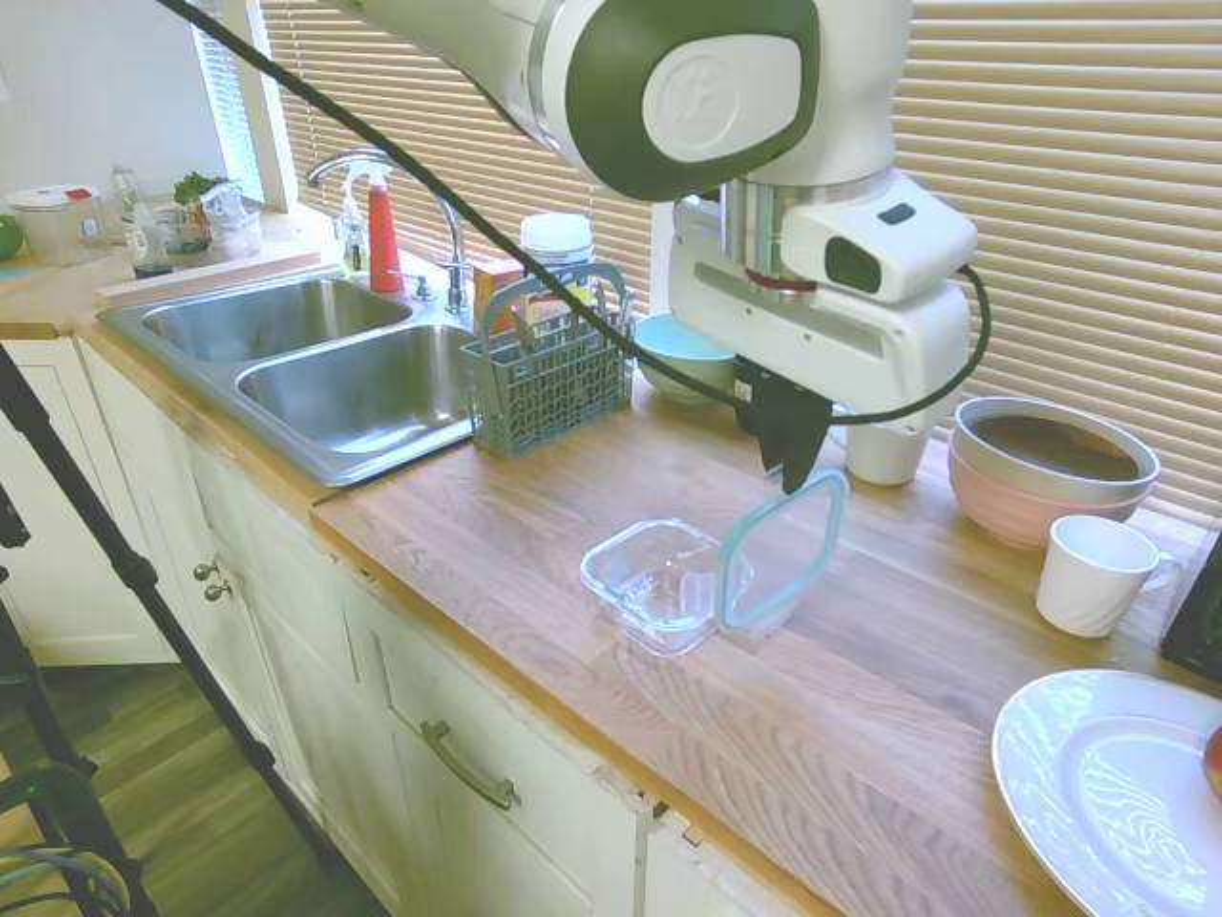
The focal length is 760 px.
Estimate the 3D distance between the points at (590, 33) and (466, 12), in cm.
11.2
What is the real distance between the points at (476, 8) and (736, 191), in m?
0.152
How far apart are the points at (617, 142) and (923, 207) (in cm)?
16.0
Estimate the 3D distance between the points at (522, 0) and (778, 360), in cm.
23.1
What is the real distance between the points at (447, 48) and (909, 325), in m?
0.260
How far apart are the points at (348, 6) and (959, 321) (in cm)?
31.9
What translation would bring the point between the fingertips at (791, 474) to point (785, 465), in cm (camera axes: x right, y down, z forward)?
-0.8, -0.7, -1.7
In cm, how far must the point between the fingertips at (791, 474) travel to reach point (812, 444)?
3.7
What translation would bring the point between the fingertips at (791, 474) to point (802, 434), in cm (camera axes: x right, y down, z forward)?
-0.4, -2.6, -4.5
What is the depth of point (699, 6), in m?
0.279
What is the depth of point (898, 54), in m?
0.336
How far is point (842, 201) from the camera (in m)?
0.361
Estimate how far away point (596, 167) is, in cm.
31.6
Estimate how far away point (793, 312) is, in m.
0.424
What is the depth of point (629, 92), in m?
0.288
